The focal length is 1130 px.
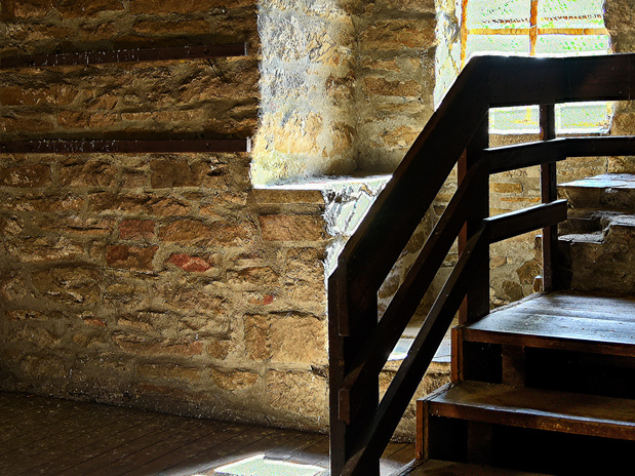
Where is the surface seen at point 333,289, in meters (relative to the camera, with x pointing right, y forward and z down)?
(0.04, 2.53, 0.12)

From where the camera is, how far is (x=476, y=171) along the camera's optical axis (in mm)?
3103

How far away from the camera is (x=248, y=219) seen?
14.4ft

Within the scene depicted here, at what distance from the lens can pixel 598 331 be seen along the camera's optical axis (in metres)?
3.08

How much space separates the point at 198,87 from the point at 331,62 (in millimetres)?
757

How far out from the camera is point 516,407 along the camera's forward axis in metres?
2.87

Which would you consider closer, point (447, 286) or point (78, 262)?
point (447, 286)

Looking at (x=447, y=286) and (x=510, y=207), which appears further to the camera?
(x=510, y=207)

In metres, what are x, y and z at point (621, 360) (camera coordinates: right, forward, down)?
(0.81, 2.99, 0.32)

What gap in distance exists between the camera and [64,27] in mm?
4666

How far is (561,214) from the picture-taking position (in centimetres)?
365

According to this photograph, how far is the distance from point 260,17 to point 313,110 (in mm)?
618

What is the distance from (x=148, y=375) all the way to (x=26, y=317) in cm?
64

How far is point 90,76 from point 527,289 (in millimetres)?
2065

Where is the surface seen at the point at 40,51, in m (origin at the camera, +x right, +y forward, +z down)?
(-1.15, 4.72, -0.78)

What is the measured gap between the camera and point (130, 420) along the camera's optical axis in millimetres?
4534

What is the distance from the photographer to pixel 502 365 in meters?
3.19

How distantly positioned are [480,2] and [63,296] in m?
2.28

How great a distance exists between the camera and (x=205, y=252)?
4.48 meters

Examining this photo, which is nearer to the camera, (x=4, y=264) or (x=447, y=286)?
(x=447, y=286)

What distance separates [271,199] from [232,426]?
91cm
